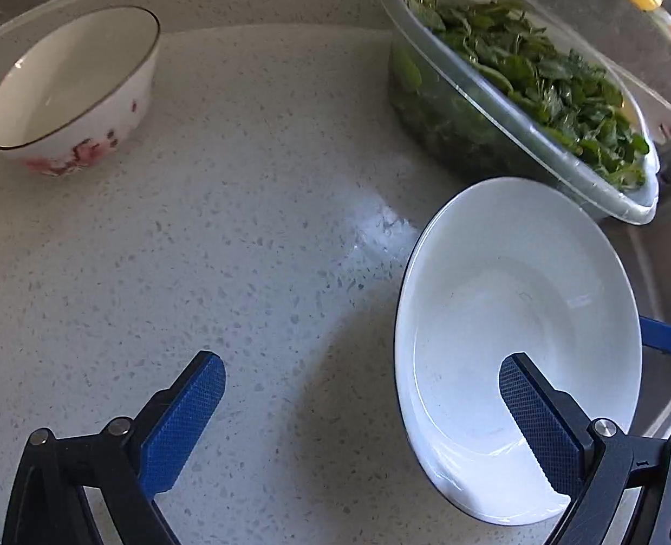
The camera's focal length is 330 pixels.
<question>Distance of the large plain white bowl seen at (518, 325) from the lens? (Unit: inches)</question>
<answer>roughly 6.0 in</answer>
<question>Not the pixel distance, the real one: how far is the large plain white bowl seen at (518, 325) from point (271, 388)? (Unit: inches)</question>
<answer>roughly 4.9 in</answer>
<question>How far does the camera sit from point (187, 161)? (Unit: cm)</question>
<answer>roughly 15.2 cm</answer>
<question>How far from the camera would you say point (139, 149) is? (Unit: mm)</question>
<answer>roughly 147 mm</answer>
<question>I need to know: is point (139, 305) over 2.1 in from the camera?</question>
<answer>yes</answer>
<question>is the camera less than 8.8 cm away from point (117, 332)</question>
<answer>no</answer>
